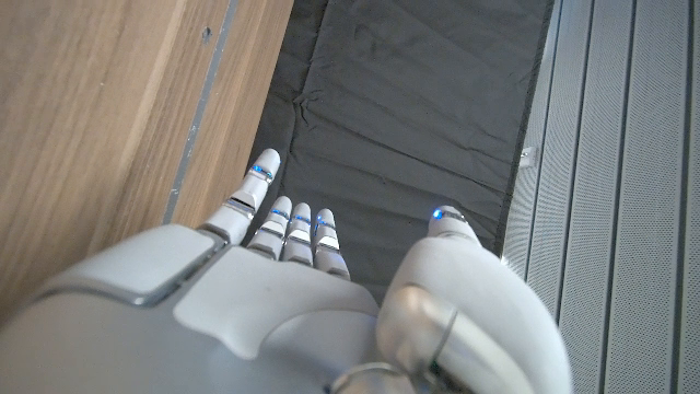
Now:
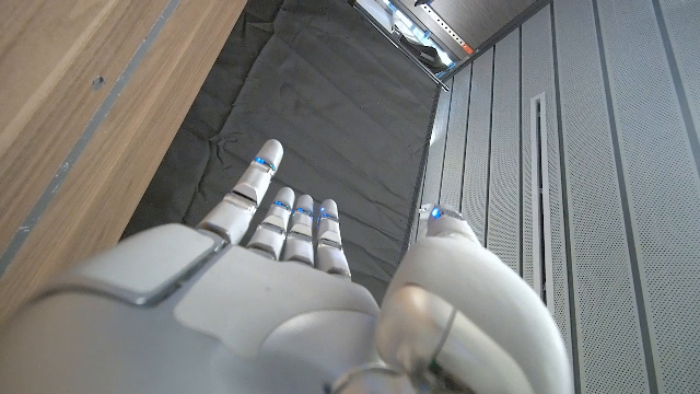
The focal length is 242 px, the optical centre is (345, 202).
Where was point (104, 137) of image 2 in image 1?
[216, 99]
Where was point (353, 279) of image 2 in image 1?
hidden
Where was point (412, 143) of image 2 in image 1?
[516, 70]
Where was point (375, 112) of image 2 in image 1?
[465, 37]
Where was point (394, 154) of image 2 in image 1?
[491, 88]
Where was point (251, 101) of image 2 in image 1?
[326, 53]
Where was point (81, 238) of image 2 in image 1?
[211, 200]
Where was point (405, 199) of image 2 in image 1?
[507, 142]
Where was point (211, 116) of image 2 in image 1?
[292, 76]
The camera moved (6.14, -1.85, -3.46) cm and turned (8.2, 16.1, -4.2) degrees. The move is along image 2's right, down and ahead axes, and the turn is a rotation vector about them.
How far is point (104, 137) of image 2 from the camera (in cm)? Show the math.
Same point in image 1: (216, 99)
Lens distortion: small, but non-square pixels can throw off triangulation
Depth ≈ 28.9 cm
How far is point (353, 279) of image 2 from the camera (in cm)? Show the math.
Same point in image 1: hidden, so can't triangulate
Depth ≈ 85.6 cm
